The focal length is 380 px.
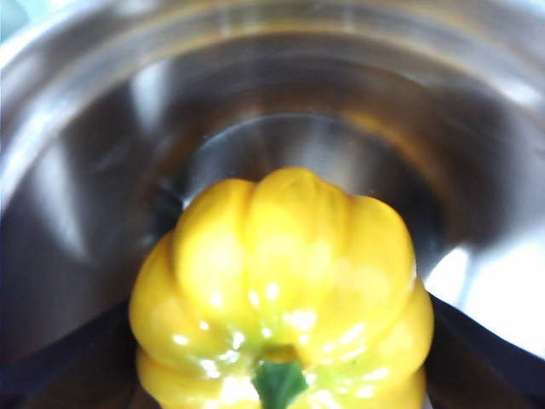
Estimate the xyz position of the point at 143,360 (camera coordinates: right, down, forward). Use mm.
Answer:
(-29, 34, 83)

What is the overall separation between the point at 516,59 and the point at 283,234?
0.271 ft

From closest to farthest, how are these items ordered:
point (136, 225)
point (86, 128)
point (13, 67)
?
point (13, 67) → point (86, 128) → point (136, 225)

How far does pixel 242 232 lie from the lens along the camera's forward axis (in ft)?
0.263

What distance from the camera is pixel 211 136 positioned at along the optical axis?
5.19 inches

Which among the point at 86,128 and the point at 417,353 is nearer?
the point at 417,353

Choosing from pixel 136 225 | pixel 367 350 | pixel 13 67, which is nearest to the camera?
pixel 367 350

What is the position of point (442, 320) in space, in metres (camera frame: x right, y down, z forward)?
(0.039, 0.028, 0.093)

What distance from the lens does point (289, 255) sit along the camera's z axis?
0.251 ft

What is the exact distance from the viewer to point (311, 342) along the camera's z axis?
74 millimetres

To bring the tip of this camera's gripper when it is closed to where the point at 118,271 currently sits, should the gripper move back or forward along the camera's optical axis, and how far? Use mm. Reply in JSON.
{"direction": "forward", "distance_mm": 21}

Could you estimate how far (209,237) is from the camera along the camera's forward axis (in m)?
0.079

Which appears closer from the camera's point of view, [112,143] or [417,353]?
[417,353]

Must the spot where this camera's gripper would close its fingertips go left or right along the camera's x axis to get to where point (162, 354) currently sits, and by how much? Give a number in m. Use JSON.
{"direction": "left", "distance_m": 0.024}

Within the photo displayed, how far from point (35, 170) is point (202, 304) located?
2.93 inches

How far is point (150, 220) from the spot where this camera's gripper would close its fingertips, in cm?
5.7

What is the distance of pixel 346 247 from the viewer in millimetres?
79

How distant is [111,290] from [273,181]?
0.296 ft

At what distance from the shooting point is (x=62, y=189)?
0.424ft

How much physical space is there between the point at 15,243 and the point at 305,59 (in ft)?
0.331

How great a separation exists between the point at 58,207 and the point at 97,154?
0.082ft

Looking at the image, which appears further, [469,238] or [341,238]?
[469,238]

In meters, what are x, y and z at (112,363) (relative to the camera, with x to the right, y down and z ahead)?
(-0.038, 0.037, 0.089)

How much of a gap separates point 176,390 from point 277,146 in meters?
0.085

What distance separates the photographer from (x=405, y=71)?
111mm

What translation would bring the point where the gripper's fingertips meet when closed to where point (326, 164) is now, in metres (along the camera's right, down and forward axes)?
(0.016, -0.044, 0.017)

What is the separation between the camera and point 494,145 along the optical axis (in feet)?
0.385
